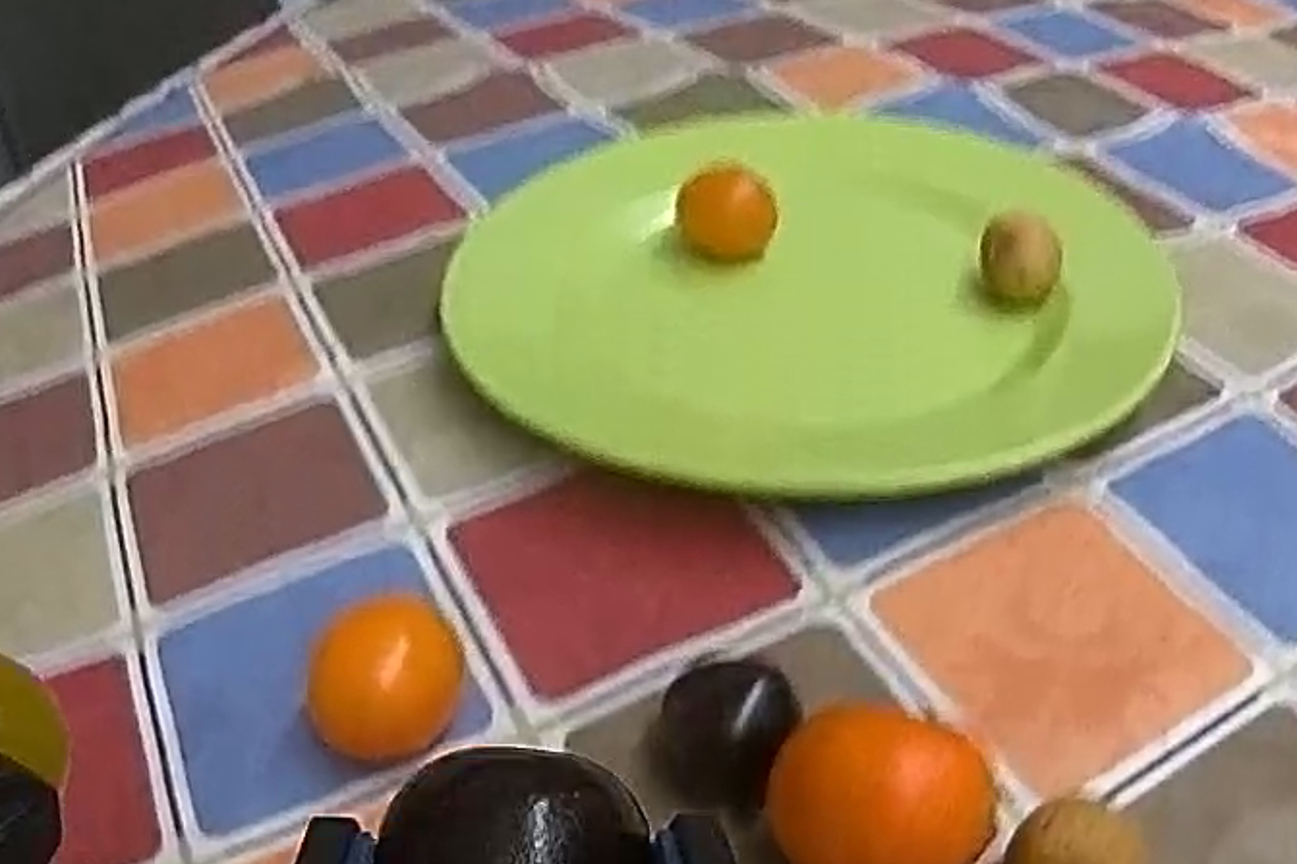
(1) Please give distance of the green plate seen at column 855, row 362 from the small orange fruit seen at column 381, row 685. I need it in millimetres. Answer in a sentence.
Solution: Between the green plate seen at column 855, row 362 and the small orange fruit seen at column 381, row 685, the distance is 167 millimetres.
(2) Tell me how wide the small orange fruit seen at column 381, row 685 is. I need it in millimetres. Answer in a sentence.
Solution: The width across the small orange fruit seen at column 381, row 685 works out to 31 millimetres.
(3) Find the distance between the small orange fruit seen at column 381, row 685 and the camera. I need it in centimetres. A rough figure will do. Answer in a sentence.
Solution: Looking through the camera, the small orange fruit seen at column 381, row 685 is about 23 centimetres away.
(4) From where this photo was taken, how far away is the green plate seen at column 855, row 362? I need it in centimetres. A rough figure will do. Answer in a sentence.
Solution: From where the picture was taken, the green plate seen at column 855, row 362 is about 32 centimetres away.
